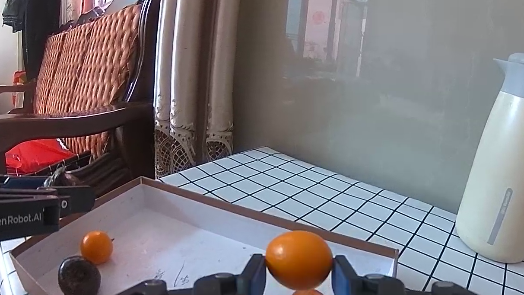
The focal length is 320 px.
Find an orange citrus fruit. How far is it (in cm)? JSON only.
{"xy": [298, 256], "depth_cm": 13.6}
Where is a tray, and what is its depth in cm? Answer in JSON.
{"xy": [173, 235], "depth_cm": 36.4}
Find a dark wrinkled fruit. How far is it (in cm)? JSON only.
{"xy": [77, 275], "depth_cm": 23.6}
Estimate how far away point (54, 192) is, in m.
0.165
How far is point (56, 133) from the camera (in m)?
0.549
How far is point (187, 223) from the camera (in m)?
0.388
